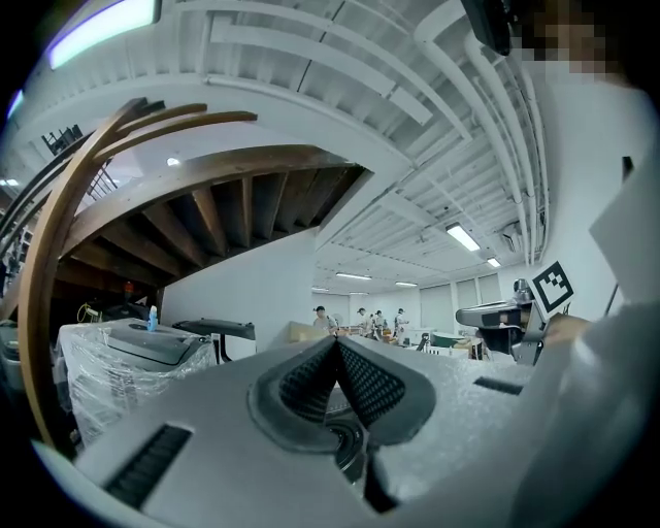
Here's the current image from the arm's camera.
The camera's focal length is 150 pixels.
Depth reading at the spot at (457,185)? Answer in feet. 4.5 feet
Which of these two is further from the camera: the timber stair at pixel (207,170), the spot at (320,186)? The spot at (320,186)
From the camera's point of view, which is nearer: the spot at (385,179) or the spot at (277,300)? The spot at (385,179)
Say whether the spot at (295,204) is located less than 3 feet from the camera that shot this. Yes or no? No
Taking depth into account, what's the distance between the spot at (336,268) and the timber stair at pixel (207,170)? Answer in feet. 13.6 feet
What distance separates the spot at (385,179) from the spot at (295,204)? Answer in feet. 2.8 feet
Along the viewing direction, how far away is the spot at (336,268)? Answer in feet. 15.1 feet
